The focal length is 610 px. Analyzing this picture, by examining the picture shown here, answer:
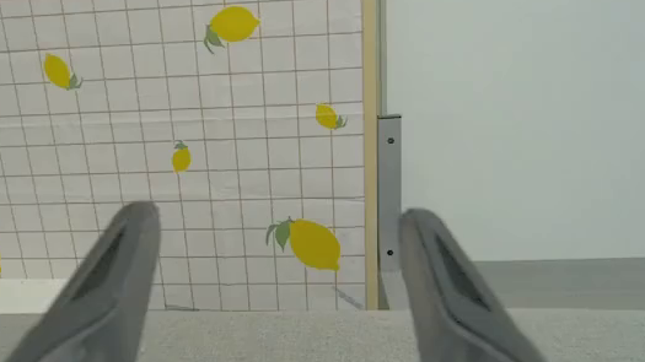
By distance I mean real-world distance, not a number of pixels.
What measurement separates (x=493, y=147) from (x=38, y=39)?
0.831 m

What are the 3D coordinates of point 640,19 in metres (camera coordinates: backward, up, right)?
(-1.109, 0.284, 0.550)

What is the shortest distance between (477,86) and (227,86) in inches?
18.73

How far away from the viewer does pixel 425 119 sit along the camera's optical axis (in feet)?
3.826

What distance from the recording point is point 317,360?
1.453 feet

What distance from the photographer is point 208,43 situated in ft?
3.028

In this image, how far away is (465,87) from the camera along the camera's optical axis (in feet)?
3.764

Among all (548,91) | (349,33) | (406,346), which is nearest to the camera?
(406,346)

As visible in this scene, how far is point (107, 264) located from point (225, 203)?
3.018 feet

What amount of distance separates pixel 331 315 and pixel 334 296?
1.798 ft

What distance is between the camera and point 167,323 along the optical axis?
50.5cm

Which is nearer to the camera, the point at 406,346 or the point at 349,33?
the point at 406,346

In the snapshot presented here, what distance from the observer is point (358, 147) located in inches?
38.32

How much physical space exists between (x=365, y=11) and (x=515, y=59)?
360 mm

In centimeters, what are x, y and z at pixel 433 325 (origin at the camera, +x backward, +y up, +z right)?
(-9.0, -2.1, 1.6)

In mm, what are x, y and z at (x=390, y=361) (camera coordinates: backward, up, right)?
(-442, -128, 46)

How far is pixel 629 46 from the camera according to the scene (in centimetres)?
112.3

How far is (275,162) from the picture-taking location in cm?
98.3

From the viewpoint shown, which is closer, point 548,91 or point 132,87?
point 132,87

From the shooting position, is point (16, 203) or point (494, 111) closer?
point (16, 203)

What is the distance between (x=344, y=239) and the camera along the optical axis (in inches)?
40.36

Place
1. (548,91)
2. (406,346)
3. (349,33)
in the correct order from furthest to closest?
(548,91) > (349,33) > (406,346)

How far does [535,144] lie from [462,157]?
0.436 feet
